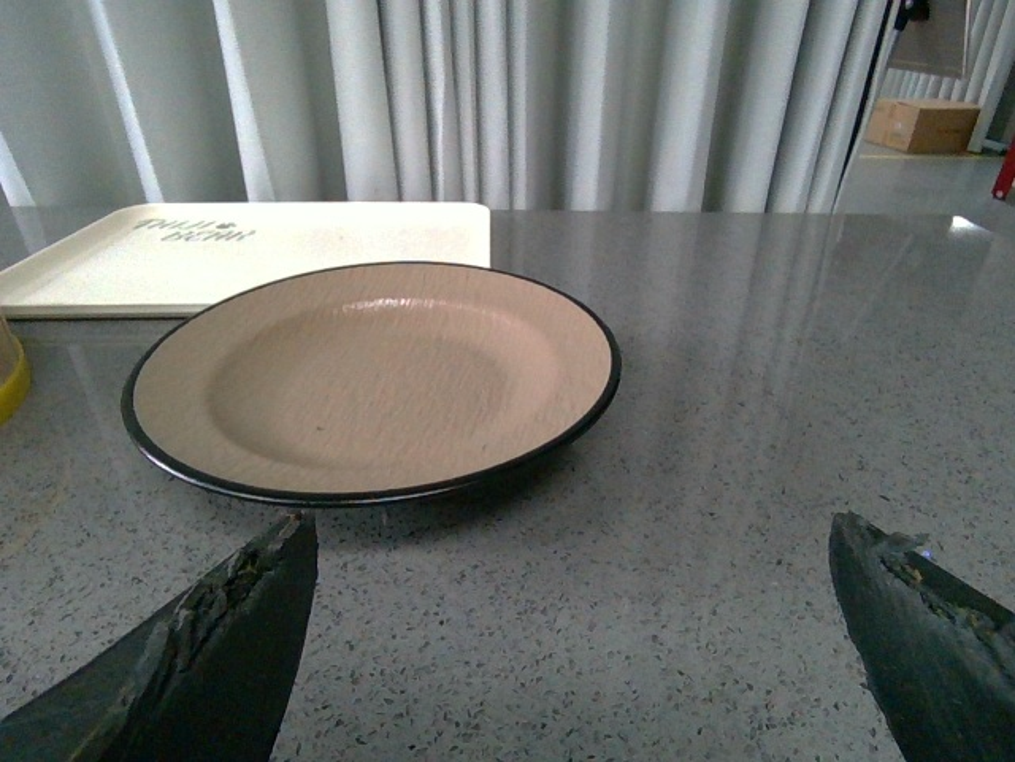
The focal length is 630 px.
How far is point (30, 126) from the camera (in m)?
0.67
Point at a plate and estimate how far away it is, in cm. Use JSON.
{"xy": [373, 372], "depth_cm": 34.1}
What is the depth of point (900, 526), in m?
0.27
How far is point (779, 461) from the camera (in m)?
0.31
